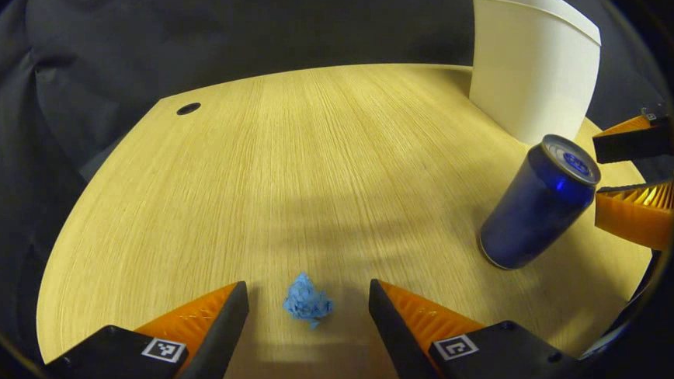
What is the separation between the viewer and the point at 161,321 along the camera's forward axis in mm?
77

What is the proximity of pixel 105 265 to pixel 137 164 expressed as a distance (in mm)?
152

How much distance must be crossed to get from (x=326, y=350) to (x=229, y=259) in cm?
9.3

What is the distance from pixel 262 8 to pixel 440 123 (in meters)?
0.309

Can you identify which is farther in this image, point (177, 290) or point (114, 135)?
point (114, 135)

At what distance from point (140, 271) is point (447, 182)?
0.860 ft

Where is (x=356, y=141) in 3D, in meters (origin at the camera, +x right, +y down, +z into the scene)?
(0.020, -0.052, 0.237)

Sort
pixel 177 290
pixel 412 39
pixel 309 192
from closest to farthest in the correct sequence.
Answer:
pixel 177 290 → pixel 309 192 → pixel 412 39

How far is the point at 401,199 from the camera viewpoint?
186 mm

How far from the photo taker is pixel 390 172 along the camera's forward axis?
0.206 meters

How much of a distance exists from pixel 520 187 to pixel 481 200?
70 mm

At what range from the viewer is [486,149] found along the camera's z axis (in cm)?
22.7

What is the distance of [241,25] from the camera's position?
275mm

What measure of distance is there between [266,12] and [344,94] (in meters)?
0.191

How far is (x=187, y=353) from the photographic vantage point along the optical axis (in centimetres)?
6.0

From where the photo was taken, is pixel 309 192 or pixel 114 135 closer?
pixel 309 192

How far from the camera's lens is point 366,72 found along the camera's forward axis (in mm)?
359

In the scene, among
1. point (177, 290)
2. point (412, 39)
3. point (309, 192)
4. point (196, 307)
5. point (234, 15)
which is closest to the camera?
point (196, 307)

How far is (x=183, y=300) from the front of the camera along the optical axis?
12.7cm

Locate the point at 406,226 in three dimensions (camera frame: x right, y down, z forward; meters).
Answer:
(0.049, 0.029, 0.169)

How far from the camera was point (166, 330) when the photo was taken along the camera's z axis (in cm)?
7.2

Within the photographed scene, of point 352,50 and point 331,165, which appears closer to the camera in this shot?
point 331,165

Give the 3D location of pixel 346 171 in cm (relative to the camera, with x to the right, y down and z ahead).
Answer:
(0.8, -1.7, 20.8)
